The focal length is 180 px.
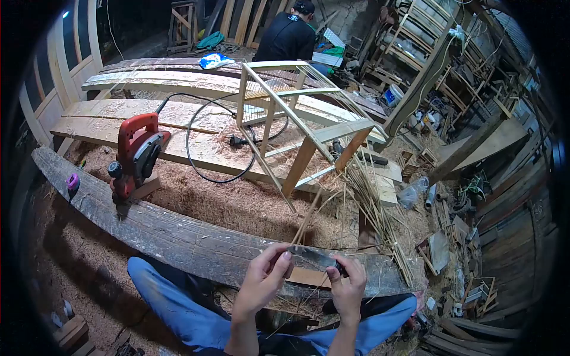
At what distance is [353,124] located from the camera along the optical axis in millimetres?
359

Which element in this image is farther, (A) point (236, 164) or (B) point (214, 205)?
(B) point (214, 205)

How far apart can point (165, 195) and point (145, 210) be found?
0.46 meters

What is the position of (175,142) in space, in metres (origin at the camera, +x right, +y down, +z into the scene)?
(-0.351, -0.123, 0.496)

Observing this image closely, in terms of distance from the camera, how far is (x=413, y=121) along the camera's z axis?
222.0 centimetres

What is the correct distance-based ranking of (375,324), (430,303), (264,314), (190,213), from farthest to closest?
(430,303) → (190,213) → (264,314) → (375,324)

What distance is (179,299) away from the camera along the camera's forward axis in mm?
298

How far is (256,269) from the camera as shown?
25.4 centimetres

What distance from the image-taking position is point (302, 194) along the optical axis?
994mm

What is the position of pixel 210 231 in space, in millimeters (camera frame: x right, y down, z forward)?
(-173, 118, 382)

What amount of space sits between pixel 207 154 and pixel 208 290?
634 mm

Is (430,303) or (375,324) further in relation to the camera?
(430,303)

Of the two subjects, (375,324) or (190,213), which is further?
(190,213)

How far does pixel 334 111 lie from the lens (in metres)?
0.78

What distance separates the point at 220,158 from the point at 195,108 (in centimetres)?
25.4

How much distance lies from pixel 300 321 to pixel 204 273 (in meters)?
0.44

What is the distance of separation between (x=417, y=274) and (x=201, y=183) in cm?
98.3

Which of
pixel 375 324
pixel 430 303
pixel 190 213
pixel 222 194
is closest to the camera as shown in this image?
pixel 375 324

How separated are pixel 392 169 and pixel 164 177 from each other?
1.09 m

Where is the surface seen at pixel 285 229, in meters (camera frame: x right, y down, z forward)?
(-0.001, 0.240, 0.871)

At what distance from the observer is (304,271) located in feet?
1.25

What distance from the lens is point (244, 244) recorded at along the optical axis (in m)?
0.39

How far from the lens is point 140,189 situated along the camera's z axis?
70.7cm
